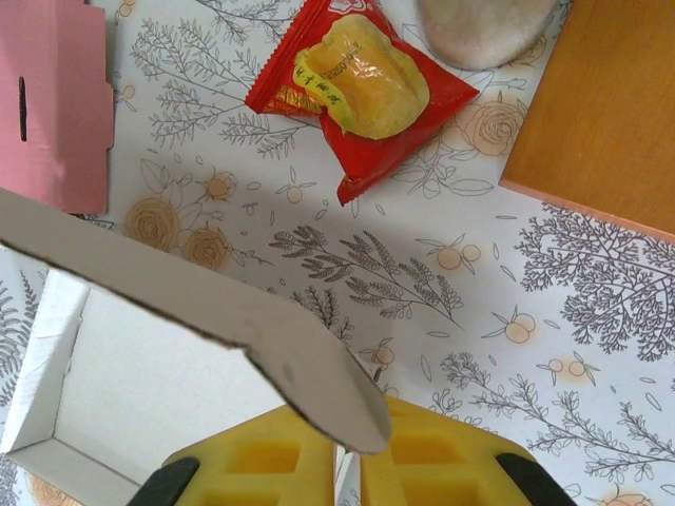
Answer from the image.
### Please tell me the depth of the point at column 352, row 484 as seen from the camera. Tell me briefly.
Measured from the camera, the point at column 352, row 484 is 22.2 centimetres away.

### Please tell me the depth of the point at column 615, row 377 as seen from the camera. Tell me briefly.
Measured from the camera, the point at column 615, row 377 is 18.6 centimetres away.

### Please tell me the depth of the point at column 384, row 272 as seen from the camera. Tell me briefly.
Measured from the camera, the point at column 384, row 272 is 21.5 centimetres away.

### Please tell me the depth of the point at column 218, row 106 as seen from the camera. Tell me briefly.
Measured from the camera, the point at column 218, row 106 is 24.1 centimetres away.

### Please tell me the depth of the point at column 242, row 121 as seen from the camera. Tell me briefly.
Measured from the camera, the point at column 242, row 121 is 23.7 centimetres away.

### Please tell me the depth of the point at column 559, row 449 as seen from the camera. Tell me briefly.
Measured from the camera, the point at column 559, row 449 is 19.3 centimetres away.

